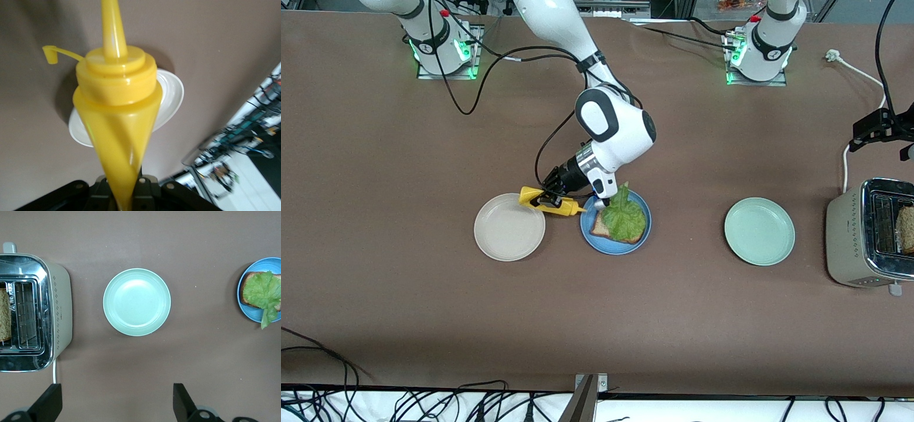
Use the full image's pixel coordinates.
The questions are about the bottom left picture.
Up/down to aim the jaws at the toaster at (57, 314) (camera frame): up
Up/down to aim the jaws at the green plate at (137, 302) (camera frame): up
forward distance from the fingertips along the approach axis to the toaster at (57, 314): 0.264 m
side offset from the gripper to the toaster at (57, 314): 0.153 m to the left
